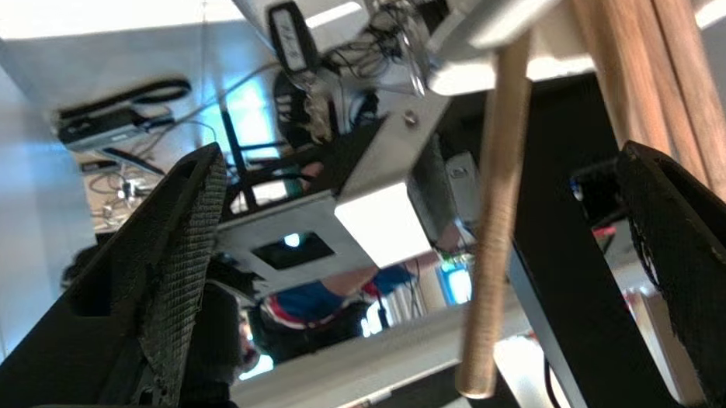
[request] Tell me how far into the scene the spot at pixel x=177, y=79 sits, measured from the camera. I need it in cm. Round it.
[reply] About 131 cm
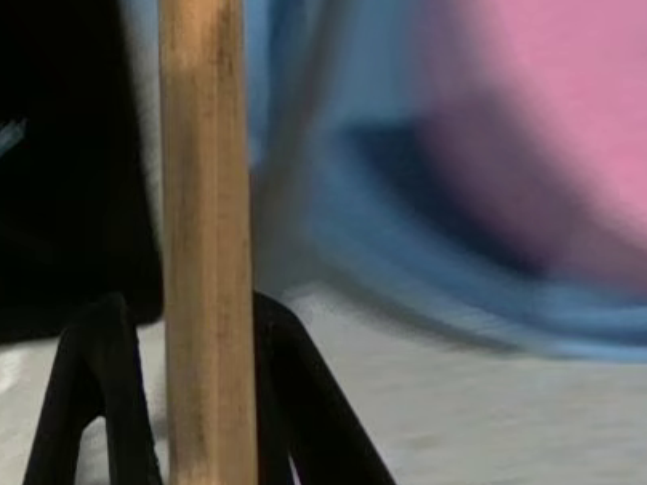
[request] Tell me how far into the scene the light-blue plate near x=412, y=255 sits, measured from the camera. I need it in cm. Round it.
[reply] About 23 cm
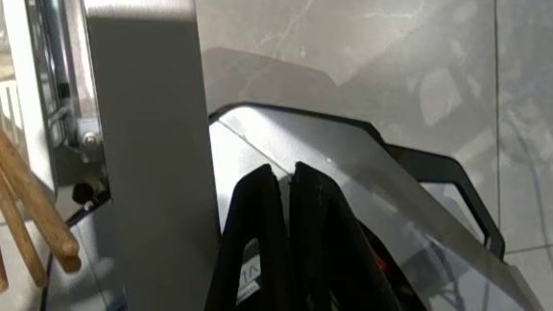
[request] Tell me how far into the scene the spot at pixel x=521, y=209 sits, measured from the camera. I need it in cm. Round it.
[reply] About 103 cm
